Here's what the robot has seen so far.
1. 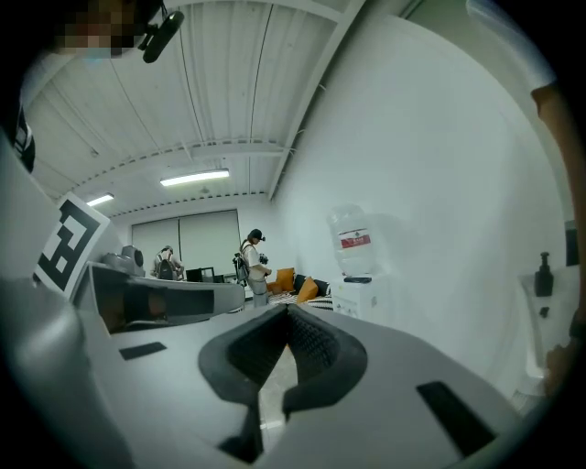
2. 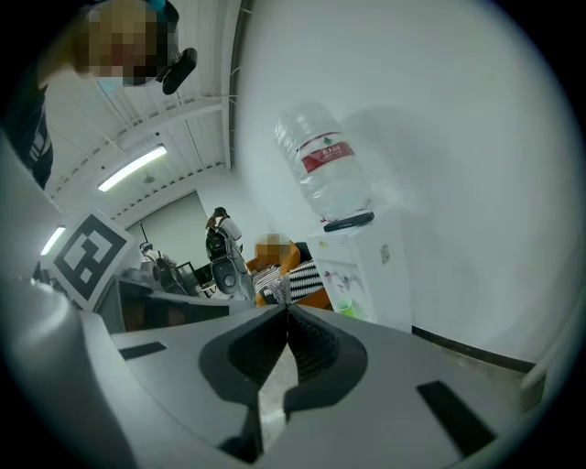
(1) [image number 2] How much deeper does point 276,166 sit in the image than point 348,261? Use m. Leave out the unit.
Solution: 0.85
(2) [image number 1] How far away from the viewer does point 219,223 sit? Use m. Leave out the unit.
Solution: 3.46
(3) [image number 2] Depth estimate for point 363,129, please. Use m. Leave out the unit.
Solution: 0.44
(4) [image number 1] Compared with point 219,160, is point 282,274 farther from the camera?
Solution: Yes
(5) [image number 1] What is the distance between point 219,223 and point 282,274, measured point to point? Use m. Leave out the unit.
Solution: 2.17
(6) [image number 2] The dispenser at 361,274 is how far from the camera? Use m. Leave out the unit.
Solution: 0.40
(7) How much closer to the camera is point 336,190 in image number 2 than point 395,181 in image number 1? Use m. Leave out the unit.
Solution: 0.24
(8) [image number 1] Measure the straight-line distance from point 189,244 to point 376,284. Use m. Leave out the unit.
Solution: 4.04
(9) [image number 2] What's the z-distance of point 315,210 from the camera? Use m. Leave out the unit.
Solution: 0.54
